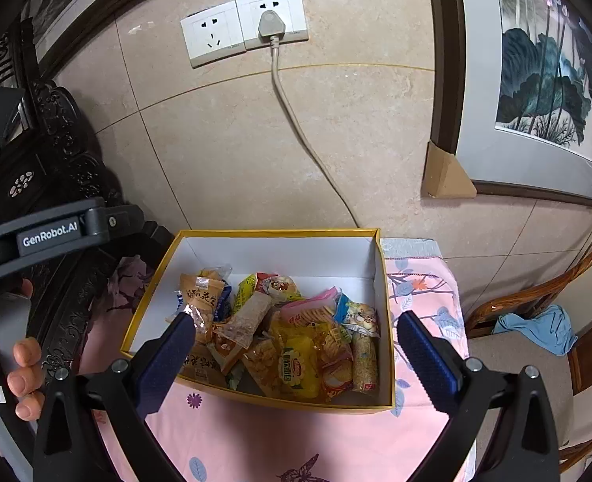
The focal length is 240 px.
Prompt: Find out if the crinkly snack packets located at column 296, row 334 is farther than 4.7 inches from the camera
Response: yes

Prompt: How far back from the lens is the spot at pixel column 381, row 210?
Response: 16.6 inches

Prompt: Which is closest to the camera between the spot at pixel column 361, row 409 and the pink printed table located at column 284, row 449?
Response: the spot at pixel column 361, row 409

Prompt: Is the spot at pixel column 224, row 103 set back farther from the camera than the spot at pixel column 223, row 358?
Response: yes

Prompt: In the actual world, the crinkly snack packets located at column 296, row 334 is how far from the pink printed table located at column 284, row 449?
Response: 6.5 inches

